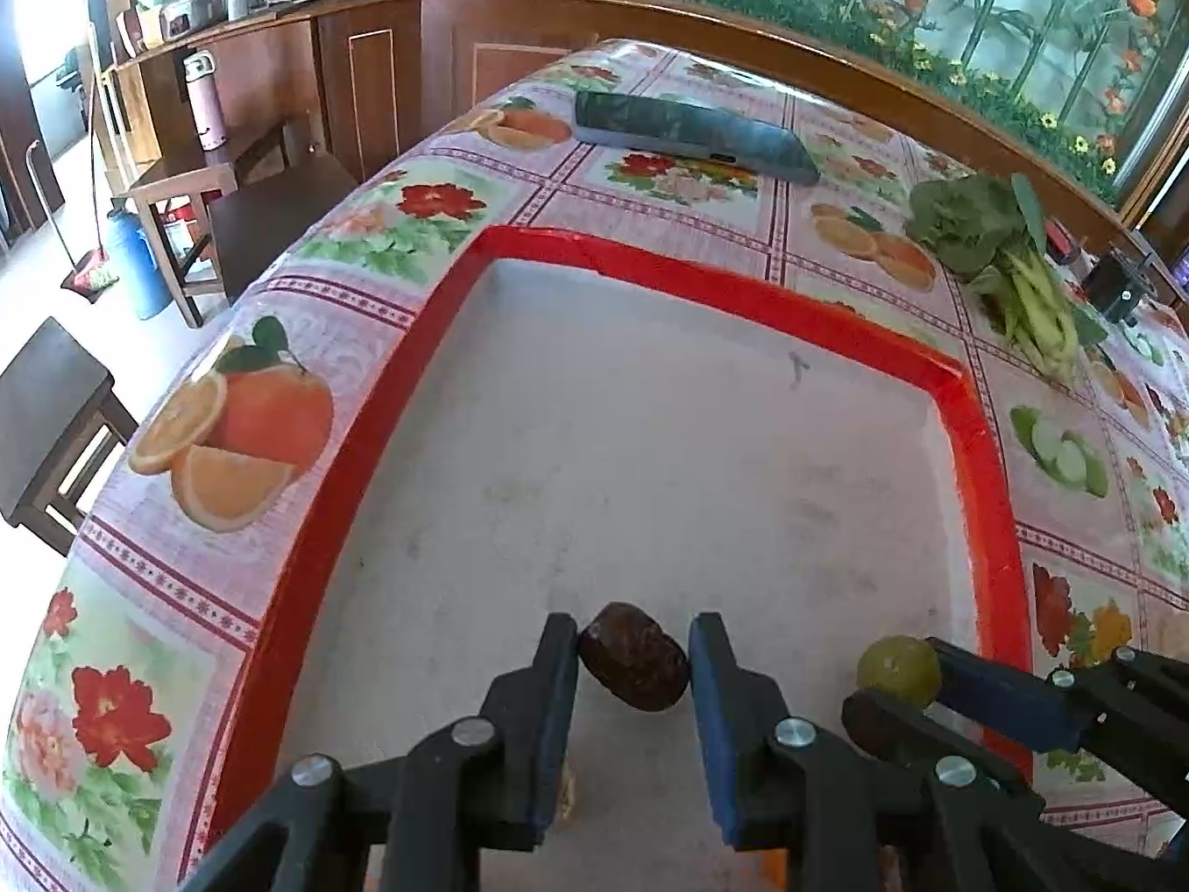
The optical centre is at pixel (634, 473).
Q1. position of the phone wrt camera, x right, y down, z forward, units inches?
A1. 1.6, -8.7, 11.2

